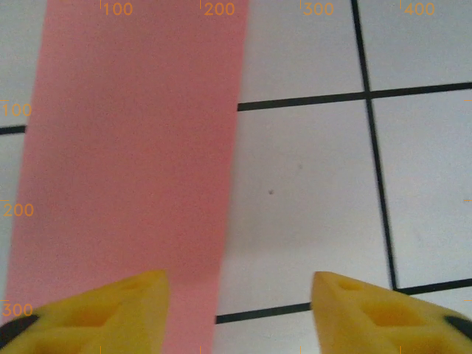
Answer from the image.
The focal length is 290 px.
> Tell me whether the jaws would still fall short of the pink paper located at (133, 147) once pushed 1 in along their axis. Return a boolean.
True
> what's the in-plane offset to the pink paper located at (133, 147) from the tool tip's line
I'd say 2.0 in to the left and 0.9 in up.
